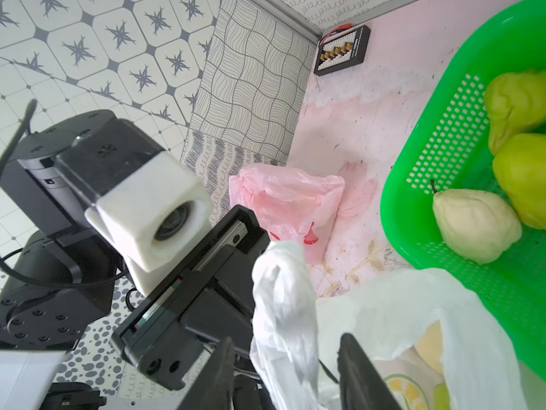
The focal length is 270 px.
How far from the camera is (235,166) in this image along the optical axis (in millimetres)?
712

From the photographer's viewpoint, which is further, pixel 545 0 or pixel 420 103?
pixel 420 103

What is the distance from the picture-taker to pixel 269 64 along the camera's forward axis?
699mm

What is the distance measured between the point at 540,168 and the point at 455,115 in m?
0.10

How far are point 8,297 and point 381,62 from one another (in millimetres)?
587

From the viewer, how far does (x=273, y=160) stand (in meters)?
0.77

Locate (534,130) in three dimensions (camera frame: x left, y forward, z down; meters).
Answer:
(-0.286, 0.282, -0.076)

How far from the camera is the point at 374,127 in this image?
0.49 m

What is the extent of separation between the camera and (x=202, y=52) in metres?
0.62

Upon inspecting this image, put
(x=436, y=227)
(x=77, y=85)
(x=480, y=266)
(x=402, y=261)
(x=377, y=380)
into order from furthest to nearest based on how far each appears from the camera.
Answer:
(x=77, y=85) > (x=402, y=261) > (x=436, y=227) > (x=480, y=266) > (x=377, y=380)

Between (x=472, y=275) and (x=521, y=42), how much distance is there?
22.7 centimetres

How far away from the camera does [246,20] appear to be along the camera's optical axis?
0.65 metres

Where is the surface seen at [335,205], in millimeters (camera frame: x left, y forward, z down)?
(-111, 470, -1)

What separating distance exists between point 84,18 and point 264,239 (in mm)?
577

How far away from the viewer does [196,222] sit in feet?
0.43

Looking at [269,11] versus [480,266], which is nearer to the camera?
[480,266]

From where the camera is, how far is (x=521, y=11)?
0.800 feet

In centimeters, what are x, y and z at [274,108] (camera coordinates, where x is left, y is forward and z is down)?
(-0.5, 73.2, -24.5)

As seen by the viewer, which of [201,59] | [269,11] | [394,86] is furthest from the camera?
[269,11]

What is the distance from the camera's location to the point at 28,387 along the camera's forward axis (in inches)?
9.23

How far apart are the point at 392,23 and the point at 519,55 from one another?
11.15 inches

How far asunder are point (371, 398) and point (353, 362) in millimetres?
13

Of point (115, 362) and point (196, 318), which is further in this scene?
point (115, 362)
